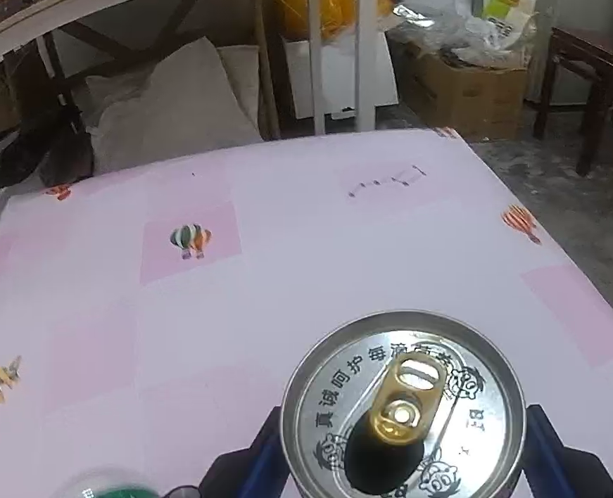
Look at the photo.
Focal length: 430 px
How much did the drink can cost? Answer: Can't tell from the photo.
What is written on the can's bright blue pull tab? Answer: The pull tab is gold, not blue, and no writing is clear on it.
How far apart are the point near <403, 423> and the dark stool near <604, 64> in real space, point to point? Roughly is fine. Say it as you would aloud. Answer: Fifty-three inches
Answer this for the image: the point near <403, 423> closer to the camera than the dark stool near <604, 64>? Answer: Yes
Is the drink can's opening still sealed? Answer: No.
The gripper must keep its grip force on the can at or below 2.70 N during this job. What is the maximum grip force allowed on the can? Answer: The maximum grip force allowed is 2.70 N.
